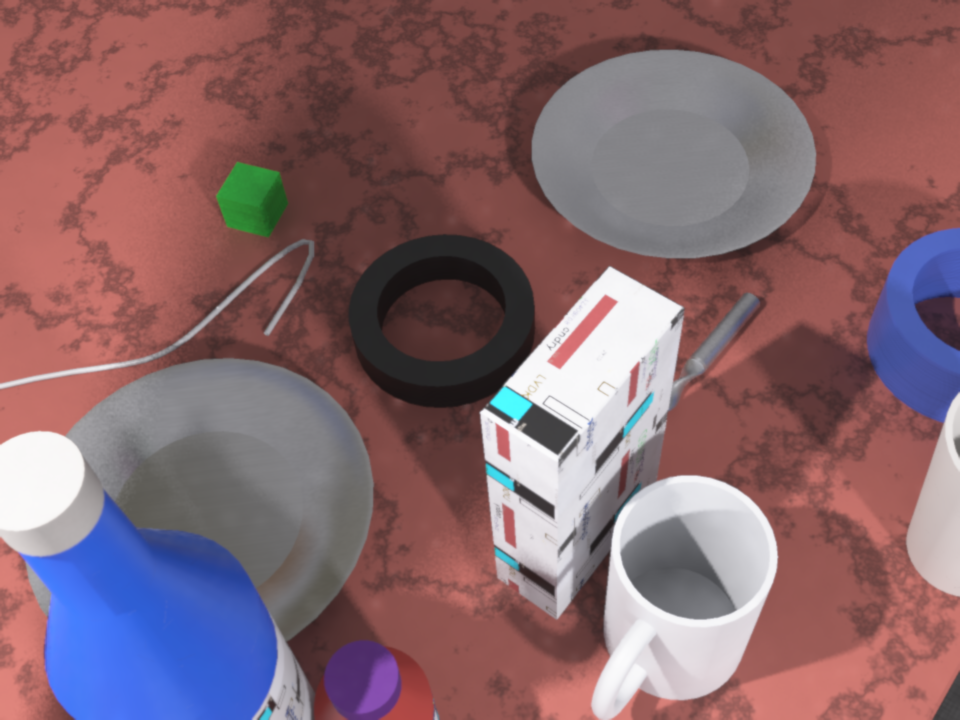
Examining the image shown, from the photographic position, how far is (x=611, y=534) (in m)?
0.601

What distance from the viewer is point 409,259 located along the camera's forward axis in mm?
703

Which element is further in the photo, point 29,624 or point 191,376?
point 191,376

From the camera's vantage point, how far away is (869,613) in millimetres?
593

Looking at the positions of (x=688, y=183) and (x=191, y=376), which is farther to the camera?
(x=688, y=183)

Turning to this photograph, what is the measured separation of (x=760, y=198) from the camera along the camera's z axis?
0.733 m

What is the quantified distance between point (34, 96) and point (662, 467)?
0.523 m

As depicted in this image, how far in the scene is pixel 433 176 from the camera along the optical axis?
77.0 centimetres

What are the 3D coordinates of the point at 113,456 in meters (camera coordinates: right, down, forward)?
(-0.207, 0.054, 0.655)

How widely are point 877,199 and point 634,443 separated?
0.303 metres

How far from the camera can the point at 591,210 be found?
28.80 inches

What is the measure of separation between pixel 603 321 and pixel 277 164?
1.208 ft

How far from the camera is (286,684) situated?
17.95 inches

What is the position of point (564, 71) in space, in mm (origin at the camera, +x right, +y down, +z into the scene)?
(59, -203, 818)

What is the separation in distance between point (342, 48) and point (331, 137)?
0.288 feet

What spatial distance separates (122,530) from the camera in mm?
345

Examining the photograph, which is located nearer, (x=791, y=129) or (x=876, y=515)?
(x=876, y=515)
